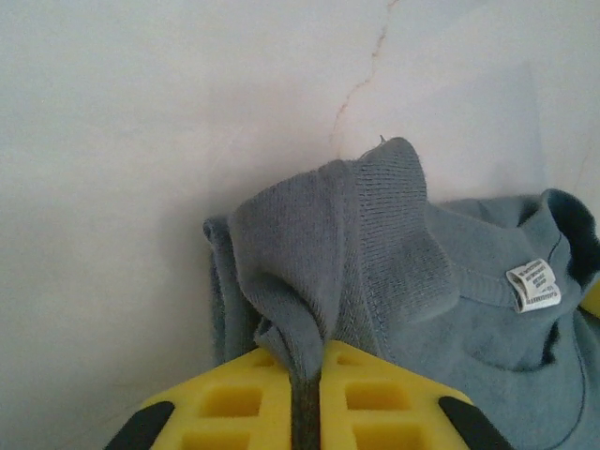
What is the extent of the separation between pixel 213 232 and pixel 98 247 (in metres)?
0.027

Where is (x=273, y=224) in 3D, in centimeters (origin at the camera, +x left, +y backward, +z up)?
(0.6, -7.9, 0.0)

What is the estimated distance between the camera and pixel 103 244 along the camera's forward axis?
84 millimetres

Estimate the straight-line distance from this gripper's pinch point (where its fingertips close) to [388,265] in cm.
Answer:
3.2

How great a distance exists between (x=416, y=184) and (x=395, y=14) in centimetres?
9.8

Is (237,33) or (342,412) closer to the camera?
(342,412)

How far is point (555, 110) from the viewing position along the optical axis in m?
0.291

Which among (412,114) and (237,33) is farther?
(412,114)

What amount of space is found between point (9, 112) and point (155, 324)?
0.182ft

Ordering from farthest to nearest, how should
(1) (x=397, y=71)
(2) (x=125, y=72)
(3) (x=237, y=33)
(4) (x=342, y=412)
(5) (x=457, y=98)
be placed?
1. (5) (x=457, y=98)
2. (1) (x=397, y=71)
3. (3) (x=237, y=33)
4. (2) (x=125, y=72)
5. (4) (x=342, y=412)

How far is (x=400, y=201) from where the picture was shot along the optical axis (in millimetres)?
101

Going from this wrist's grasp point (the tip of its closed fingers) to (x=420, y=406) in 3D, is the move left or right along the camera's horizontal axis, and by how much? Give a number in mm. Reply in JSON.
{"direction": "right", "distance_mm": 19}

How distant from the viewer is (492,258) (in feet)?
0.503

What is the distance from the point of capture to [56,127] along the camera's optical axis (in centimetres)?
7.9

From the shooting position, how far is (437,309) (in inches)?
3.93

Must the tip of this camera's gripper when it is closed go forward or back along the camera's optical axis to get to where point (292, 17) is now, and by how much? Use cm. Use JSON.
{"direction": "forward", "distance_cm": 3.0}

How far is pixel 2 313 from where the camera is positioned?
0.072m

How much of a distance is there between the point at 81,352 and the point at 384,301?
7.1 cm

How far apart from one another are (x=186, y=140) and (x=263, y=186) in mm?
26

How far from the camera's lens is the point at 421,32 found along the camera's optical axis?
17.4cm

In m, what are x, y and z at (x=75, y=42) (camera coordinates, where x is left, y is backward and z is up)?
(0.051, -0.083, 0.041)

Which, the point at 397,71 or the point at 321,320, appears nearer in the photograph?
the point at 321,320

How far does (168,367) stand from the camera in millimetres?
92

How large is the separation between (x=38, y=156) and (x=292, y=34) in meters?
0.086

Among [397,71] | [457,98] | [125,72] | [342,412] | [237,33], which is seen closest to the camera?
[342,412]

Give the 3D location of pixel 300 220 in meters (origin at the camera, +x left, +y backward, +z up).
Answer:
(0.000, -0.080, 0.001)

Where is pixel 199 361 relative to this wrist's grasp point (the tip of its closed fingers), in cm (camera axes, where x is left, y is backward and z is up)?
(2.8, -0.4, -0.1)
